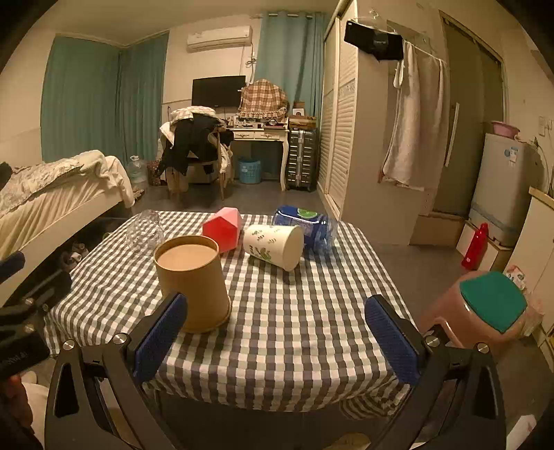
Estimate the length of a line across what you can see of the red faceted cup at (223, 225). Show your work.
True size ≈ 6.2 cm
Edge pixels: (212, 214), (238, 240)
Size in pixels = √((238 - 212)² + (240 - 214)²) = 37 px
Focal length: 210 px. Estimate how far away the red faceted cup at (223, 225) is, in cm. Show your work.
Distance from the camera = focal length · true size / size in pixels = 210 · 6.2 / 37 = 35.2 cm
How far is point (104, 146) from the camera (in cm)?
229.7
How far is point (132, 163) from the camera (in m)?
2.15
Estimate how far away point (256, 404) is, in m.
0.17
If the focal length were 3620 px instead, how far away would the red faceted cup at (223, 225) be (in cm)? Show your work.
Distance from the camera = focal length · true size / size in pixels = 3620 · 6.2 / 37 = 606.6 cm
